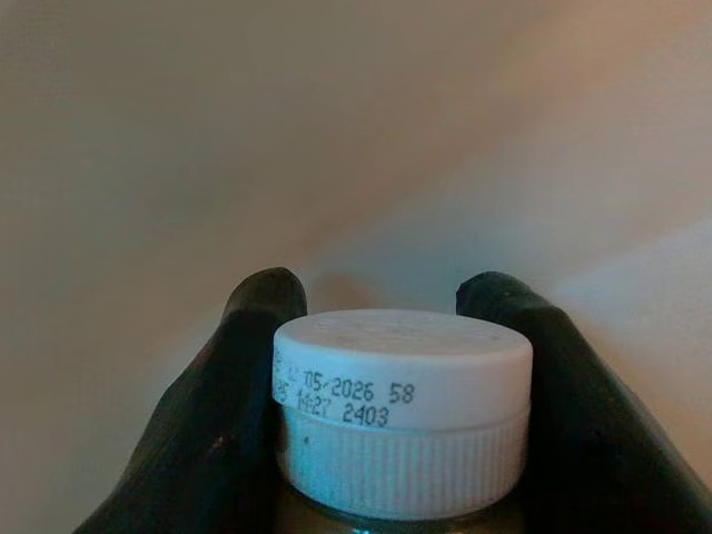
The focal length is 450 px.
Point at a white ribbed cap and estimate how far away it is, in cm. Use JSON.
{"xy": [403, 405], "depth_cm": 5.5}
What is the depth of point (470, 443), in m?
0.055
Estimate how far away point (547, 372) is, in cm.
6.4
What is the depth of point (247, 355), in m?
0.064
